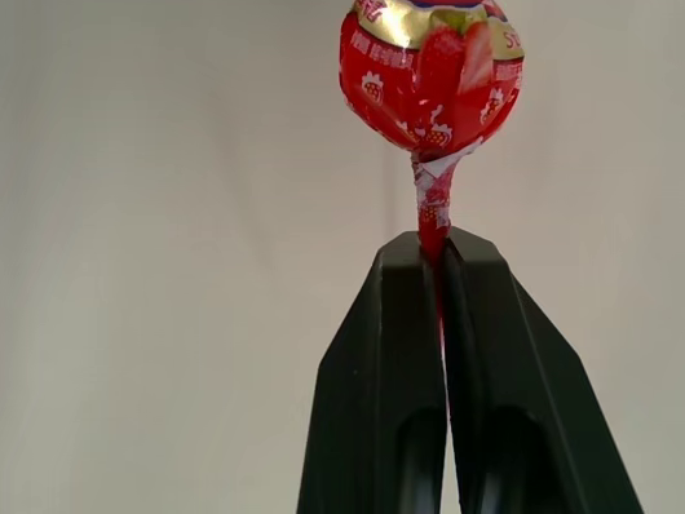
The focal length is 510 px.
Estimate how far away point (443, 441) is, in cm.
6.3
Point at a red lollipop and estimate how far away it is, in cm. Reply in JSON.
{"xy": [431, 56], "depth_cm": 7.4}
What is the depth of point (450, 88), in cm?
7.6
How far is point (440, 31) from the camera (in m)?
0.074
